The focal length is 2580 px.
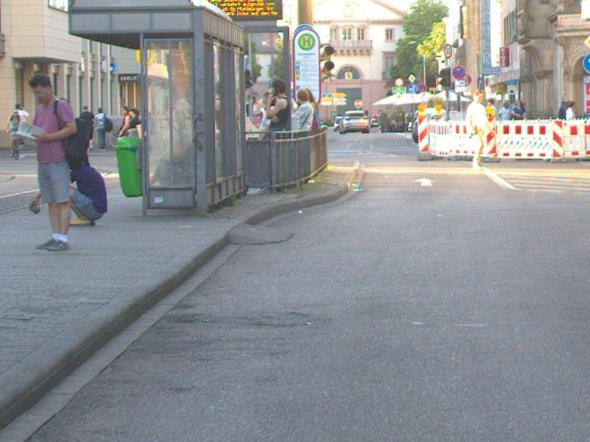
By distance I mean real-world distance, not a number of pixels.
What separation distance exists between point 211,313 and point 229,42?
1324 centimetres

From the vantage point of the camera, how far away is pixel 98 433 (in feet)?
40.2

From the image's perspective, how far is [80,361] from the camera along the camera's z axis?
14.5m

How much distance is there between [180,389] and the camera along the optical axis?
553 inches

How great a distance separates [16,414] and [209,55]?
1993cm

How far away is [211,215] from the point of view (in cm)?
3152

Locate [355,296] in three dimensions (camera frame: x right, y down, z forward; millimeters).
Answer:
(488, 604, 20706)

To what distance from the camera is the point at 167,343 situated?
16.6 metres

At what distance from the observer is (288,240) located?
28759mm

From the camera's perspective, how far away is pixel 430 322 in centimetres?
1815

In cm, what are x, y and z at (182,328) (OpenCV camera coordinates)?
(-78, 73, 1793)

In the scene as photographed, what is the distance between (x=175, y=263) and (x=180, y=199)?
29.6ft

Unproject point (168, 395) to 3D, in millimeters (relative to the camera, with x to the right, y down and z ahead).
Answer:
(-667, 920, 13790)

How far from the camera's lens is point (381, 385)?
1406cm

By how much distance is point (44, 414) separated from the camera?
1289cm
